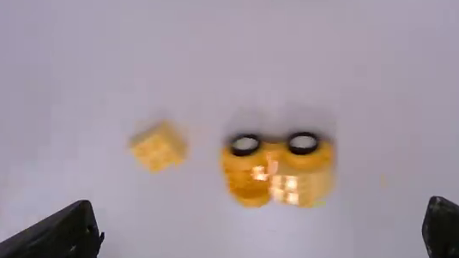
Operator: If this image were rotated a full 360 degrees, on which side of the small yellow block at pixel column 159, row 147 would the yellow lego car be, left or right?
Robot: right
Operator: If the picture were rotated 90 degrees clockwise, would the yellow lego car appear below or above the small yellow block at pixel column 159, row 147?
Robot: below
